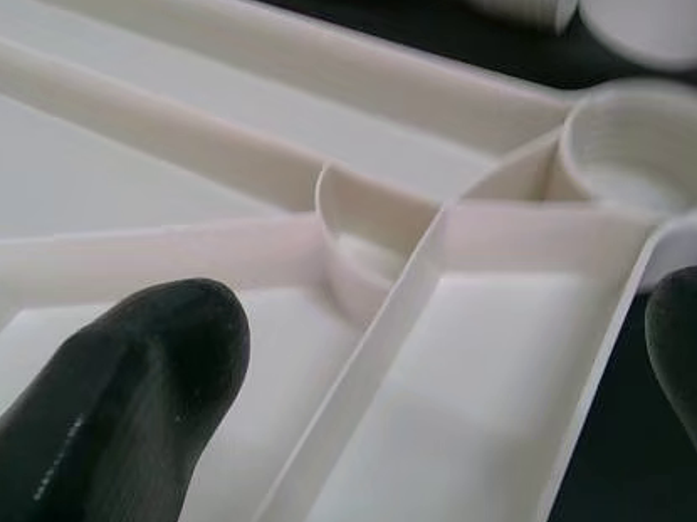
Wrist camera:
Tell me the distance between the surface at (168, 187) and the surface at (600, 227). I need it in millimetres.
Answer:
135
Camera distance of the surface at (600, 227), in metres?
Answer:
0.188
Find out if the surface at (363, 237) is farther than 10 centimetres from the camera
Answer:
yes
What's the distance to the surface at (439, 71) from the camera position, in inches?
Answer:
9.0
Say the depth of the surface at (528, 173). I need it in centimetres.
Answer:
21.2
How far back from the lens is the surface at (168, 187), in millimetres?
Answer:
227
